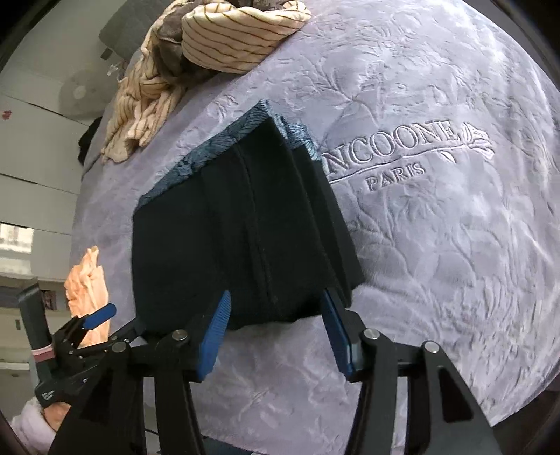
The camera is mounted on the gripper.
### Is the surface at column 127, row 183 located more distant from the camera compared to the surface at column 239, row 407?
Yes

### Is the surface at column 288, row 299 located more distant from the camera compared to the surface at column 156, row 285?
No

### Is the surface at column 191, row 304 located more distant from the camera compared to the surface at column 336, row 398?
Yes

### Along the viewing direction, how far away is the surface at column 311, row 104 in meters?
0.208 meters

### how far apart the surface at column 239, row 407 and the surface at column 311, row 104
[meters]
0.371 meters

